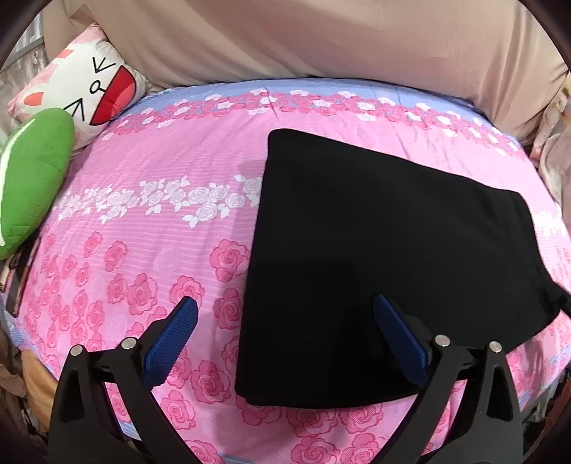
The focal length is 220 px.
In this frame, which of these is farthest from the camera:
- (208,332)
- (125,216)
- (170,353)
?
(125,216)

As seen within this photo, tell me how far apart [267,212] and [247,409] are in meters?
0.157

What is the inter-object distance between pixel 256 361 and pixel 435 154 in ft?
1.204

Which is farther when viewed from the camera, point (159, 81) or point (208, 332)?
point (159, 81)

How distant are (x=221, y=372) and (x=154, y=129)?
44.9cm

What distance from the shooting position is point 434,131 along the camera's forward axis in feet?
1.059

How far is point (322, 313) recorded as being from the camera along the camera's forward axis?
0.438 feet

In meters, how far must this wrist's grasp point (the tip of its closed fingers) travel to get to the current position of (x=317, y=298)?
0.025

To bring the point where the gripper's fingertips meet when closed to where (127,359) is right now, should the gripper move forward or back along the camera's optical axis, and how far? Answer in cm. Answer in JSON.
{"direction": "back", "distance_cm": 7.9}

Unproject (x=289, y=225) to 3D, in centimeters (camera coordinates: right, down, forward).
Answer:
(0.4, -0.5, 17.3)

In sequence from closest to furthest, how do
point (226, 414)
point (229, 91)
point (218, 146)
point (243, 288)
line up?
point (226, 414) → point (243, 288) → point (218, 146) → point (229, 91)

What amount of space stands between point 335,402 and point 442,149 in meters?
0.390

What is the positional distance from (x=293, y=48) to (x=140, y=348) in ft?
1.799

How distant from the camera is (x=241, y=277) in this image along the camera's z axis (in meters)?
0.178

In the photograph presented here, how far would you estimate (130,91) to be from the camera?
16.80 inches

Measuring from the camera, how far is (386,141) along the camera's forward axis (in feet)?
0.944

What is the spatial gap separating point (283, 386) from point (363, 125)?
1.206ft

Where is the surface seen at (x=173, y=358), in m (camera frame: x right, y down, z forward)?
(-0.049, 0.056, 0.076)

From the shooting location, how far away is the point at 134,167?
11.18 inches

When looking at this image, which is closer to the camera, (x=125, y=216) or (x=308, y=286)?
(x=308, y=286)

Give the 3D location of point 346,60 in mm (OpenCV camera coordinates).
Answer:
(140, -390, 367)

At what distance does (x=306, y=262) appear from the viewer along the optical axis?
0.154 meters

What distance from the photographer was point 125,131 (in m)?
0.379

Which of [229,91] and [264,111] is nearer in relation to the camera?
[264,111]

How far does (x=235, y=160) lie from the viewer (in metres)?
0.269

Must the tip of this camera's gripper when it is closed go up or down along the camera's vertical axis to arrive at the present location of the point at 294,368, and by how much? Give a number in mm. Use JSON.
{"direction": "down", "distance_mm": 48}

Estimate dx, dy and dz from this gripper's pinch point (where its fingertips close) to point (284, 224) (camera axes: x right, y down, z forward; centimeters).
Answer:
(0.1, -4.1, 4.3)
